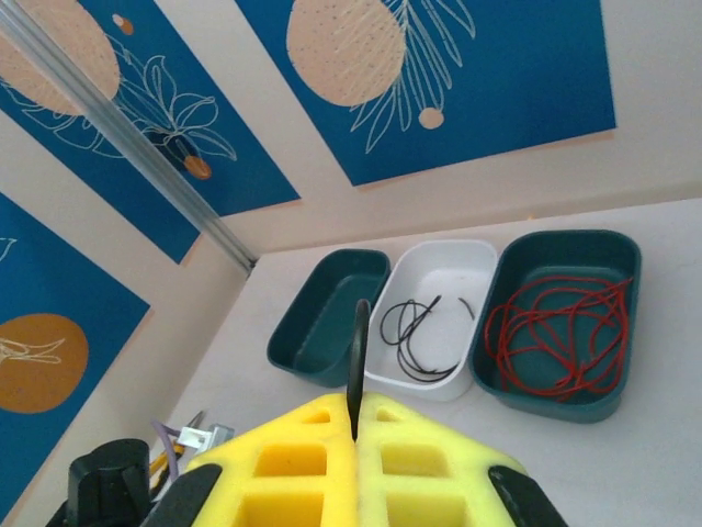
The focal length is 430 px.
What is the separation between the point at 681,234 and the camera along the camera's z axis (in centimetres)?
55.3

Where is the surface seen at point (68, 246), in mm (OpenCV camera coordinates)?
(-499, -30, 761)

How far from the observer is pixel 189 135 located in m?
0.82

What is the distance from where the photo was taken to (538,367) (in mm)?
530

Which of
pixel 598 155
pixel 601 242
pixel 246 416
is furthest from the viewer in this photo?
pixel 246 416

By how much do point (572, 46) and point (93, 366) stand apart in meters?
0.89

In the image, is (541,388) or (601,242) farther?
(601,242)

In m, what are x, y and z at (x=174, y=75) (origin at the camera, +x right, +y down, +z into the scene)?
(-0.291, -0.315, 0.715)

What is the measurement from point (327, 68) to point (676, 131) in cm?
46.3

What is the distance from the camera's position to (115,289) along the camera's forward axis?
0.82m

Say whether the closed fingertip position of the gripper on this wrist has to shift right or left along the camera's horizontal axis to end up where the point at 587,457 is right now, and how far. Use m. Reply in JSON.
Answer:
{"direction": "right", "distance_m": 0.247}

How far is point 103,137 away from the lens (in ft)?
2.72

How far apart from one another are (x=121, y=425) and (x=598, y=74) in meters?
0.95

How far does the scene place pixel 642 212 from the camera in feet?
1.98

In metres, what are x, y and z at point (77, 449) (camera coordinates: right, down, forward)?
(-0.473, 0.323, 0.742)

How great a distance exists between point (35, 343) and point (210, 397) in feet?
0.99

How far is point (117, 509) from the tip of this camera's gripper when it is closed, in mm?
445

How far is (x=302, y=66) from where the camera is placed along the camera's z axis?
630mm

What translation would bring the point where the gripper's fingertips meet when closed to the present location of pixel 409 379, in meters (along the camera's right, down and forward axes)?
(0.085, 0.130, 0.517)

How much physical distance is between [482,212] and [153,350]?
2.278ft

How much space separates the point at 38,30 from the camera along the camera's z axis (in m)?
0.72

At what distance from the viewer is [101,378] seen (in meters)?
0.79

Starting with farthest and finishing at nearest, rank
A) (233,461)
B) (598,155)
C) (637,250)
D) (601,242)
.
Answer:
(598,155) > (601,242) > (637,250) > (233,461)

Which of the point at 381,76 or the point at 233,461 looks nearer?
the point at 233,461

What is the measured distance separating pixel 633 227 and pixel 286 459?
66.6cm

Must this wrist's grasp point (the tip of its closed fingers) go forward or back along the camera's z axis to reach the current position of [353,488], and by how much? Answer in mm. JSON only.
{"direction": "back", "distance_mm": 34}

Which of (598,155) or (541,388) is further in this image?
(598,155)
